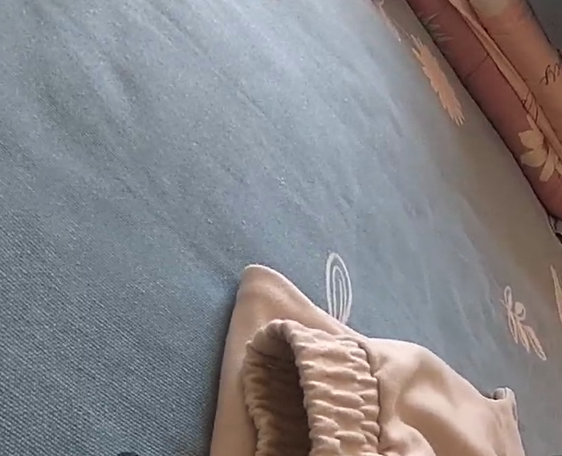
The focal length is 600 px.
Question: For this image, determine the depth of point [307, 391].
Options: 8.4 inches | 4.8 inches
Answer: 8.4 inches

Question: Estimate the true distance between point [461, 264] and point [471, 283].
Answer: 0.9 inches

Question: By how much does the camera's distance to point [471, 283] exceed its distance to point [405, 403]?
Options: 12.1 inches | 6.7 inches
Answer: 12.1 inches

